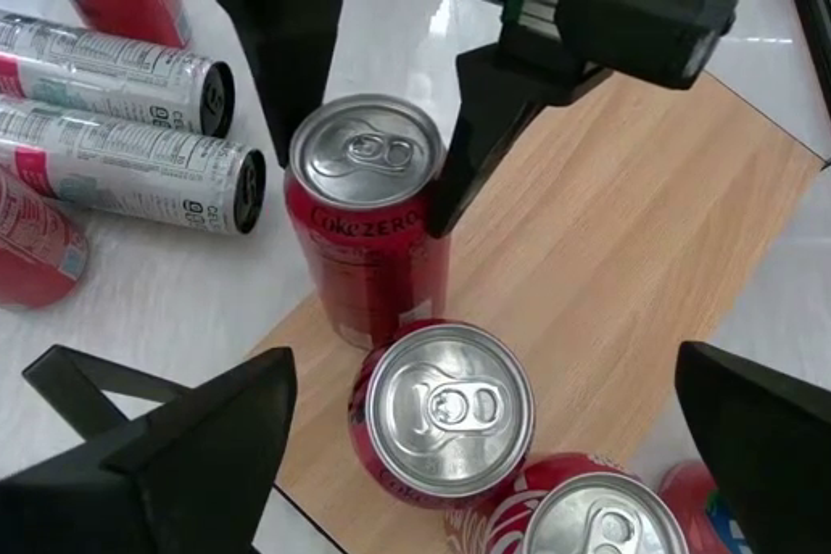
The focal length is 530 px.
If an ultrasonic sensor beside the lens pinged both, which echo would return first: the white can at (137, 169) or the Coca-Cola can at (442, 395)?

the Coca-Cola can

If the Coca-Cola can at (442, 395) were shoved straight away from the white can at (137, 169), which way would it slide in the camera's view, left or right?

right

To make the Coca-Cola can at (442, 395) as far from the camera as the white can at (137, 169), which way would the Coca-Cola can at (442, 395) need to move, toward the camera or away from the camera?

away from the camera

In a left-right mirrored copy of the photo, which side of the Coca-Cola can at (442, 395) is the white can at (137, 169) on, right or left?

right

